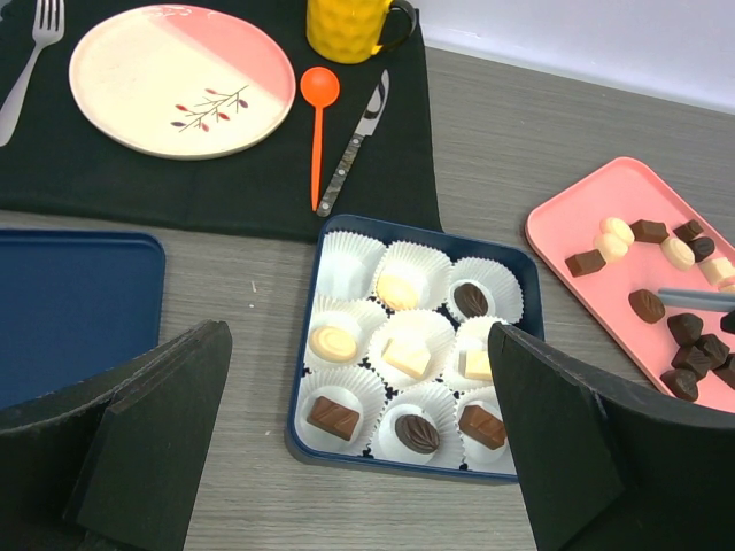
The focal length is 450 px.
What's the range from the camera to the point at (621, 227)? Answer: 475mm.
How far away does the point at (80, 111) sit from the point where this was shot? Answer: 404mm, roughly.
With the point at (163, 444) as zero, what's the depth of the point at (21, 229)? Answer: Approximately 244mm.
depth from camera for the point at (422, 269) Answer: Maybe 388mm.
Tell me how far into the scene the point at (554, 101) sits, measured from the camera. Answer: Looks like 571mm.
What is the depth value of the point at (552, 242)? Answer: Roughly 460mm from the viewpoint.
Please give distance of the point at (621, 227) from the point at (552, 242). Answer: About 83mm.
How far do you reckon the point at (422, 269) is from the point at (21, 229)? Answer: It comes to 319mm.
